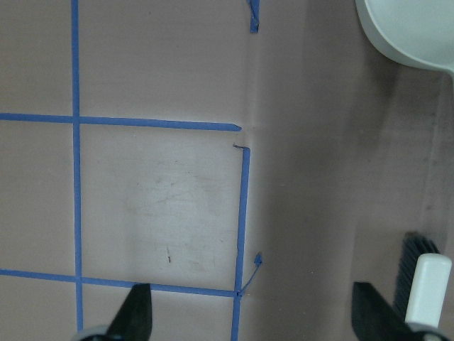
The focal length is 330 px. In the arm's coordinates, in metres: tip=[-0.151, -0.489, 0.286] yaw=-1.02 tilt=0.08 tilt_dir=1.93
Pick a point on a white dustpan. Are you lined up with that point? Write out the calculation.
White dustpan: at (412, 31)
Spot straight below the gripper: (257, 192)
Offset right in the image ≈ 0.195 m
Offset up in the image ≈ 0.201 m
Image right, in the arm's axes = (cos(yaw), sin(yaw)) = (cos(-1.02), sin(-1.02)) = (0.523, -0.852)
Image up, in the arm's axes = (-sin(yaw), cos(yaw)) = (0.852, 0.523)
Move = offset right × image right + offset up × image up = 0.195 × (0.523, -0.852) + 0.201 × (0.852, 0.523) = (0.273, -0.061) m
Goal = tip + move = (-0.151, -0.489) + (0.273, -0.061) = (0.122, -0.550) m
Distance to move = √(0.273² + (-0.061)²) = 0.280 m
Lined up (within 0.02 m)? 0.280 ≥ 0.02, so no
